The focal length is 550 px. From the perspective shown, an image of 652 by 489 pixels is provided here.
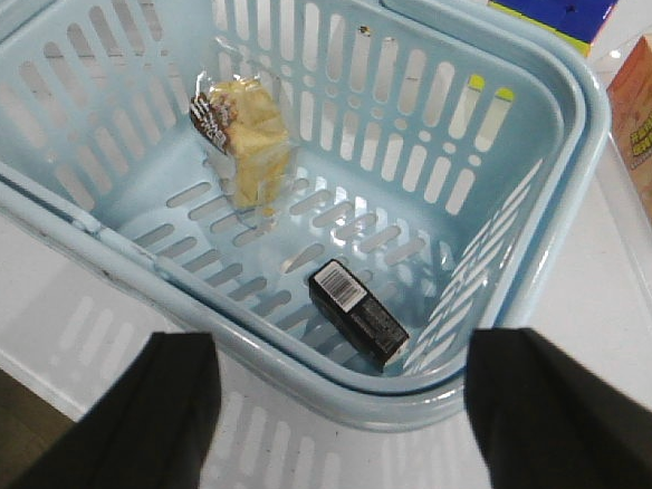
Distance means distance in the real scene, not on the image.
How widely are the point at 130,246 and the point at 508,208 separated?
0.670ft

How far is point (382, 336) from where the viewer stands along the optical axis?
0.343 metres

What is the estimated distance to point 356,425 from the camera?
0.685 feet

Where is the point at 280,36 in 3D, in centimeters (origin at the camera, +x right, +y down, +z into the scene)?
(-3.1, -14.5, 37.8)

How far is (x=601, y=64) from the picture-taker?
0.497 m

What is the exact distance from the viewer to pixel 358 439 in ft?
1.230

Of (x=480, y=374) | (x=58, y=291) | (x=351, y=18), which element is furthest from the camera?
(x=58, y=291)

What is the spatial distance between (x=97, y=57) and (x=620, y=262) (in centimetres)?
41.4

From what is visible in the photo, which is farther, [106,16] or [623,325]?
[623,325]

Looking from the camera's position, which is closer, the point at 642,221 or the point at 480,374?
the point at 480,374

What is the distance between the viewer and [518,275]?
0.229 meters

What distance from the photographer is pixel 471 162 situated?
0.371 meters

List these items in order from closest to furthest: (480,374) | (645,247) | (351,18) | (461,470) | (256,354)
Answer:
(480,374)
(256,354)
(351,18)
(461,470)
(645,247)

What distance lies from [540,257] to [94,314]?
0.318 meters

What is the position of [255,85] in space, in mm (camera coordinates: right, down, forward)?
(-54, -121, 415)

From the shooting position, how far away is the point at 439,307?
0.371 m

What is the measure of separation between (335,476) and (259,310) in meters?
0.122

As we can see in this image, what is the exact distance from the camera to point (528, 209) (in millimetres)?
254

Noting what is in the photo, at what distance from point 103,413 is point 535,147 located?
28.2 centimetres

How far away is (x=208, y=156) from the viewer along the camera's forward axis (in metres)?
0.431

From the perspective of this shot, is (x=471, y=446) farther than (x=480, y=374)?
Yes

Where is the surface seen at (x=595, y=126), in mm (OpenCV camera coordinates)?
(131, -57, 266)

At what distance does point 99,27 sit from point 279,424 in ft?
0.927
